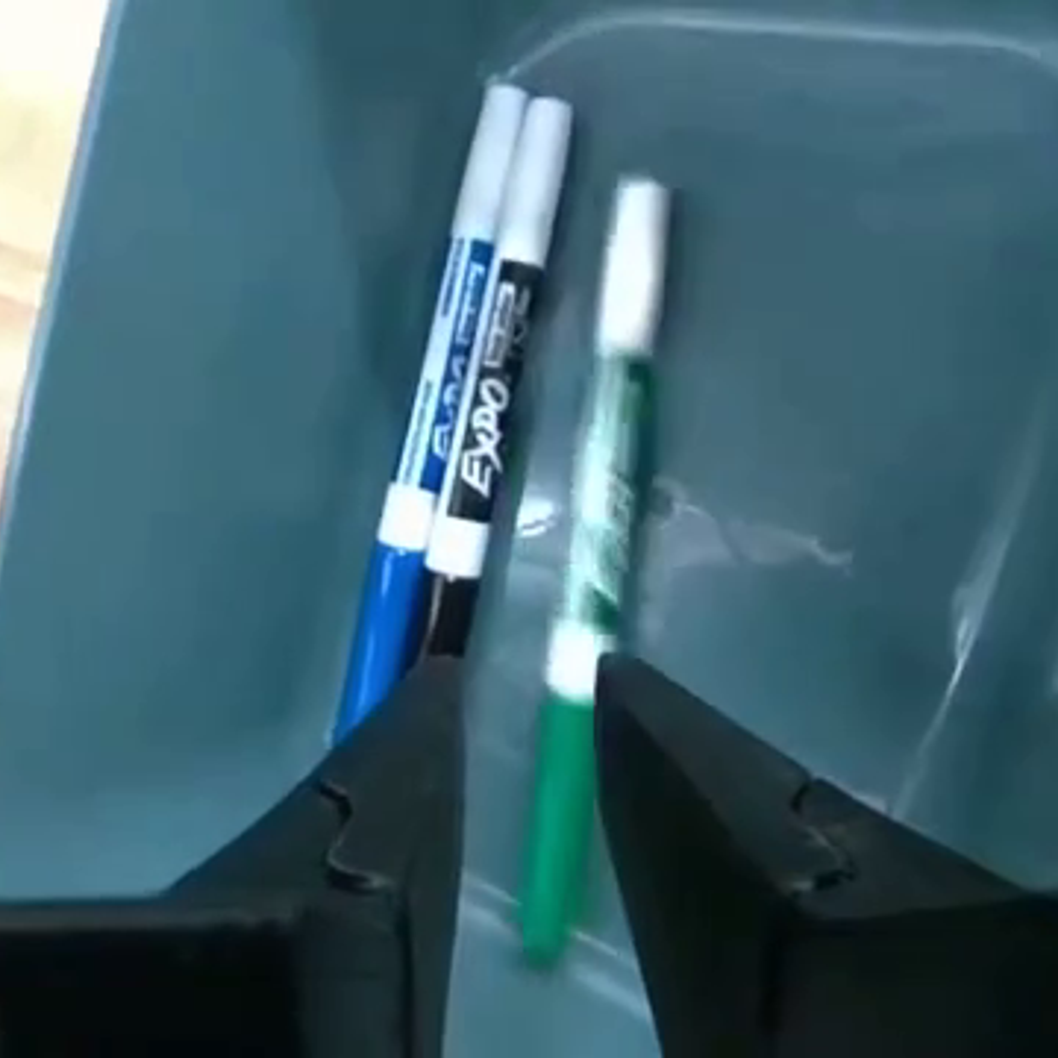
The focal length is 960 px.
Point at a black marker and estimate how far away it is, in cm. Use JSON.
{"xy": [504, 386], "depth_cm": 17.9}
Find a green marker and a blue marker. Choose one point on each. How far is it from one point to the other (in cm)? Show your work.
Green marker: pixel (603, 501), depth ≈ 17.4 cm
Blue marker: pixel (436, 386), depth ≈ 18.1 cm
Offset across the image ≈ 3.7 cm
Depth offset = 18.1 - 17.4 = 0.7 cm
Total distance = √(offset across the image² + depth offset²) = √(3.7² + 0.7²) = 3.8 cm
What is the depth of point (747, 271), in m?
0.167
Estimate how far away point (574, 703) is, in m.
0.177
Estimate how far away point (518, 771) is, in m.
0.185
